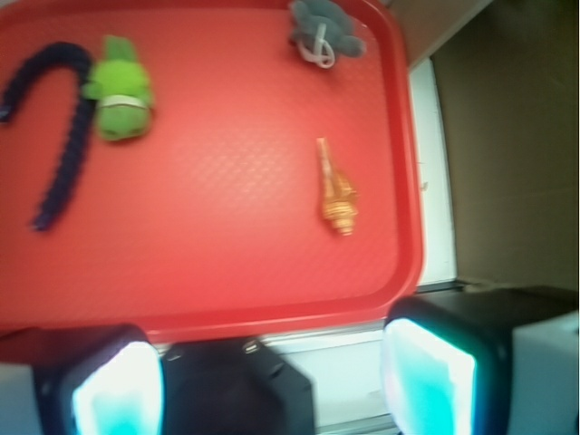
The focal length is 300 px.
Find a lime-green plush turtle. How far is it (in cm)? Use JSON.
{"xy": [120, 85], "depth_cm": 22.8}
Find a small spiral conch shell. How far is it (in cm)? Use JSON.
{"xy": [339, 194], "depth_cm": 25.0}
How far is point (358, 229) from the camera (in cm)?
26.8
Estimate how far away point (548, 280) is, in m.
0.202
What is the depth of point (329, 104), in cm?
26.8
